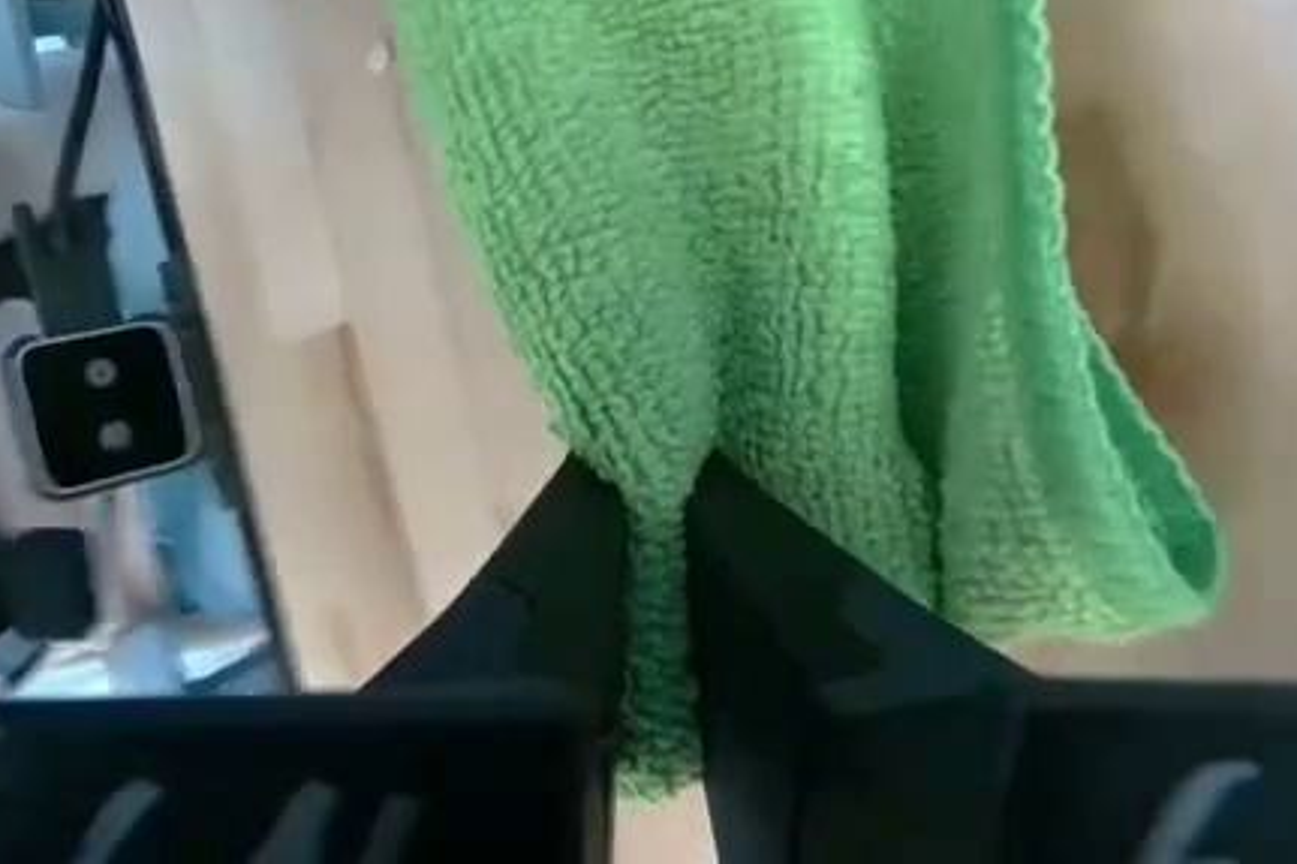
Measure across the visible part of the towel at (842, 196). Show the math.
Real span ≈ 5.4 cm
Edge pixels: (493, 291), (1054, 140)
Apparent span = √((1054 - 493)² + (291 - 140)²) = 581 px
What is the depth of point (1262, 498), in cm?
8.5
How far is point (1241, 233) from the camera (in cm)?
8.3
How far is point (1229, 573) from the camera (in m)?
0.090
